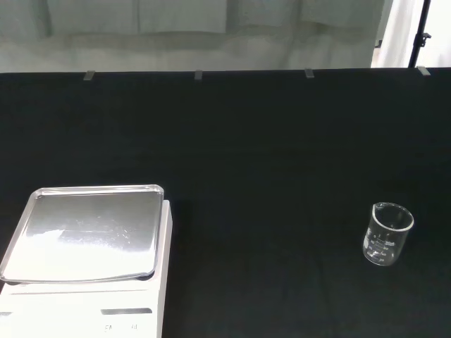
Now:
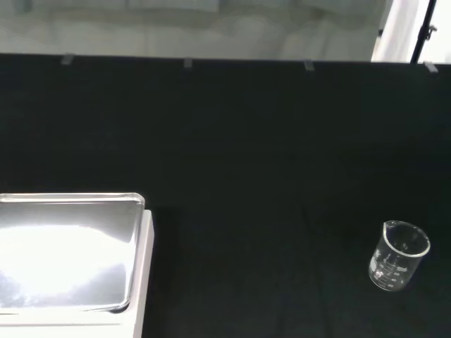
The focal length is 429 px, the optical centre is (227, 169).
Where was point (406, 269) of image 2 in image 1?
[394, 243]
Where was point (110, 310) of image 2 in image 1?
[138, 277]
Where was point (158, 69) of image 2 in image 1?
[172, 82]
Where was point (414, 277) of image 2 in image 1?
[403, 253]
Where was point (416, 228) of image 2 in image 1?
[401, 207]
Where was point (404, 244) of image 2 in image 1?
[392, 222]
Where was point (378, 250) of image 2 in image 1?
[369, 228]
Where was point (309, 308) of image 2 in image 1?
[309, 280]
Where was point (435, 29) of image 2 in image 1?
[429, 37]
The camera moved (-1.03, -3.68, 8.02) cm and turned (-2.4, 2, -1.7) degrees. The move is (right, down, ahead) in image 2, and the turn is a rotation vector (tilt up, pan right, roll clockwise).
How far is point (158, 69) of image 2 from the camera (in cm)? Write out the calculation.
Match in image 1: (172, 82)
Lens distortion: small
With the camera's turn undone = (172, 82) rotated by (2.4, -2, 1.7) degrees = (159, 61)
Parallax in y = 61 - 69 = -8 px, too small to triangulate
Estimated depth ≈ 93.2 cm
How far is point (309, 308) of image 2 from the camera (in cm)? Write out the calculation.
Match in image 1: (309, 280)
Lens distortion: small
With the camera's turn undone = (309, 280) rotated by (2.4, -2, 1.7) degrees = (290, 263)
Parallax in y = 263 - 308 = -45 px
Pixels from centre = 263 - 169 = 94 px
Depth = (focal length * move down - pixels from centre * move ahead) / parallax = (429 * (-3.68) - 94 * 8.02) / (-45) = (-1578.72 - 753.88) / (-45) = -2332.6 / (-45) = 51.8 cm
